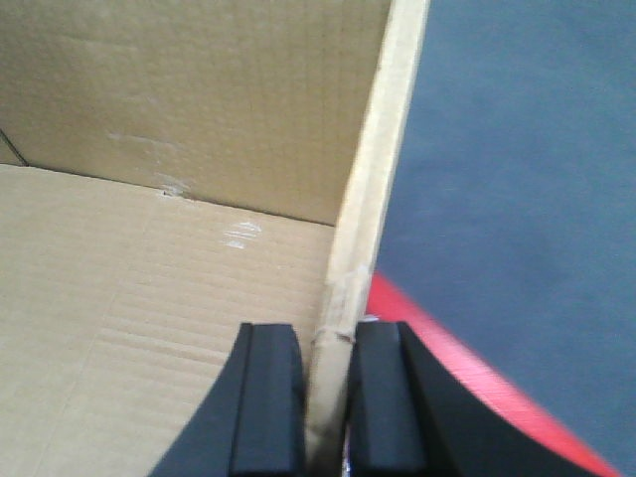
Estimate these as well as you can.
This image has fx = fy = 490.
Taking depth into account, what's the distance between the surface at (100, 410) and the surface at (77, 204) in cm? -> 14.8cm
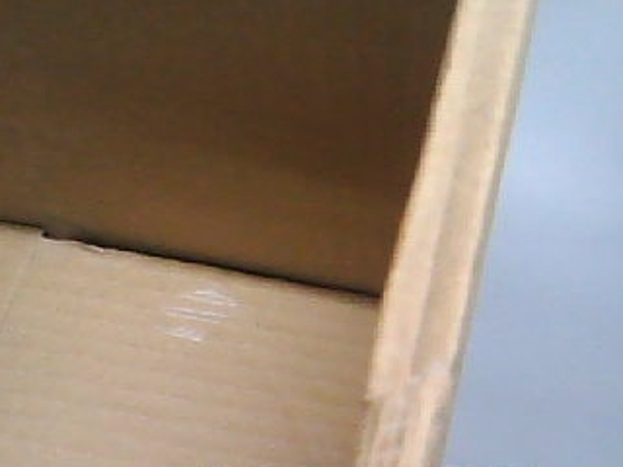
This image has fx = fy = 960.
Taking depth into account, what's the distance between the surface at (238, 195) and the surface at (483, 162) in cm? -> 19.5cm
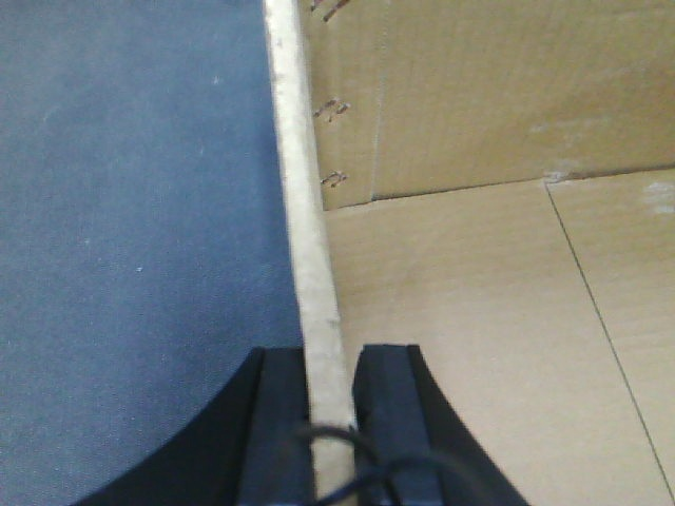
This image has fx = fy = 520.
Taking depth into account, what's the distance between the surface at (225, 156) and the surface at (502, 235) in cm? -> 24.0cm
